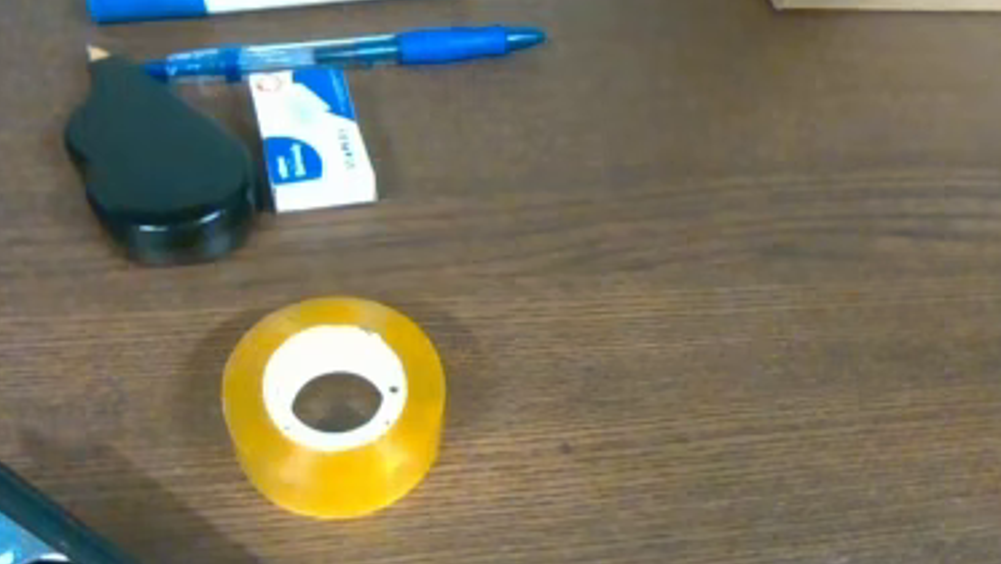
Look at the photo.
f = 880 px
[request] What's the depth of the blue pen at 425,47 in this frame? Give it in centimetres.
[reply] around 31.9 cm
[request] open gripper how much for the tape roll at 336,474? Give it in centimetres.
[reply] around 5.2 cm
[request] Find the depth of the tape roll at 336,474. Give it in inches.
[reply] around 8.1 in
